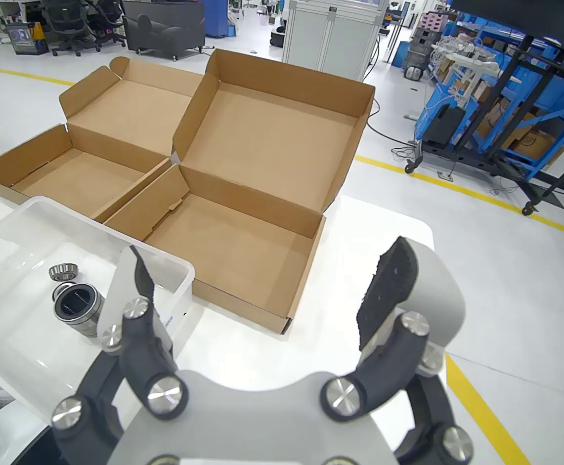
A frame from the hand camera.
Estimate depth: pixel (272, 162). I need it in inches. Return JSON.
Answer: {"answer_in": 18}
Tell me if pixel (128, 132) is nearer to the camera than 12 inches. Return JSON.
Answer: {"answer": false}
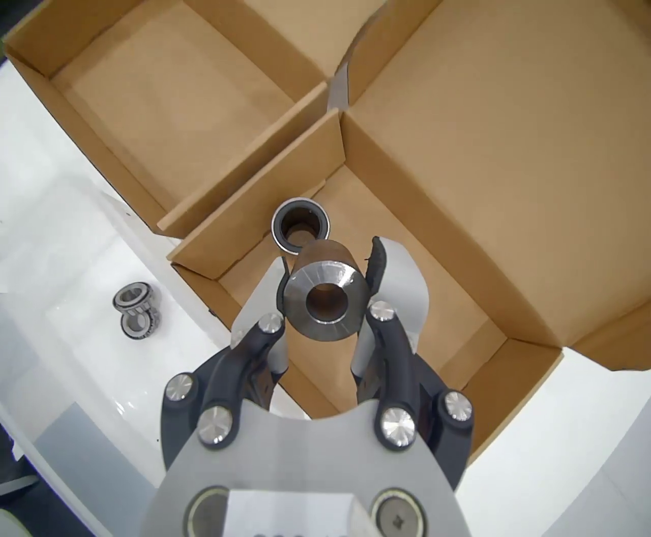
Estimate depth: pixel (146, 348). I need it in inches. Return JSON.
Answer: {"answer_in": 10}
Tell me if pixel (107, 419) is nearer to the camera than 6 inches. Return JSON.
Answer: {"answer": false}
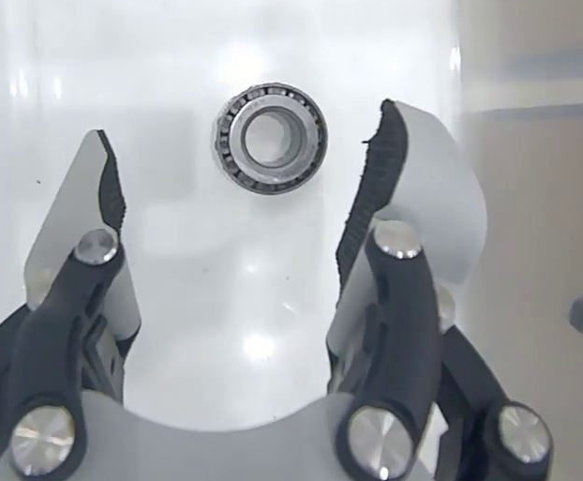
Estimate depth: pixel (231, 78). I need it in inches. Return JSON.
Answer: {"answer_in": 6}
Tell me if pixel (207, 251) is nearer to the camera than 10 inches. Return JSON.
Answer: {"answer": true}
